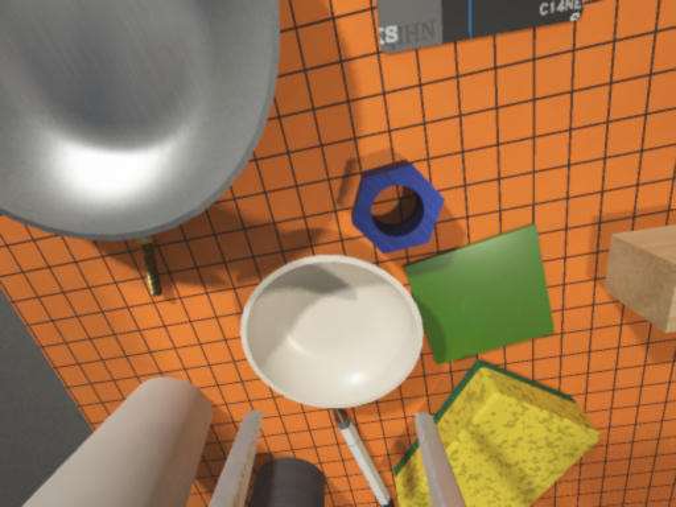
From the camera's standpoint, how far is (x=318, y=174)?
0.176 m

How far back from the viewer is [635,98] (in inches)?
6.28

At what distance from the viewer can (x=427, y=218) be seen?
163 millimetres

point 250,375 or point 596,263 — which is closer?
point 596,263

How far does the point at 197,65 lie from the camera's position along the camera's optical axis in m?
0.155

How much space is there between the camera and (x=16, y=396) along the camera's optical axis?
1.372 meters

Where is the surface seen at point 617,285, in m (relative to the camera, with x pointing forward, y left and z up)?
(0.186, -0.150, -0.017)

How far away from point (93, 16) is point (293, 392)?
0.207m

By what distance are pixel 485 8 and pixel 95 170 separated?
0.192 metres

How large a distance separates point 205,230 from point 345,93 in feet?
0.335

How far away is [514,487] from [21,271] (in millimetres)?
325

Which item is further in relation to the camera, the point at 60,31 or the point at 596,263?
the point at 596,263

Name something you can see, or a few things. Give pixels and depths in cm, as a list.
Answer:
- sponge (501, 440): 20.2 cm
- nut (405, 229): 17.2 cm
- bolt (151, 264): 19.0 cm
- pencil (362, 457): 24.0 cm
- cylinder (288, 485): 23.6 cm
- cup (136, 452): 17.5 cm

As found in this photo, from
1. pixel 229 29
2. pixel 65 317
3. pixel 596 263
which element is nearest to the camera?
pixel 229 29

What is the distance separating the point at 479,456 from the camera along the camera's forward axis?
0.207 m

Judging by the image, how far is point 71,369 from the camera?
0.228 metres

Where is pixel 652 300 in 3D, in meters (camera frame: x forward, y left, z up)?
(0.164, -0.149, -0.022)

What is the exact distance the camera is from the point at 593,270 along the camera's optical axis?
0.193m
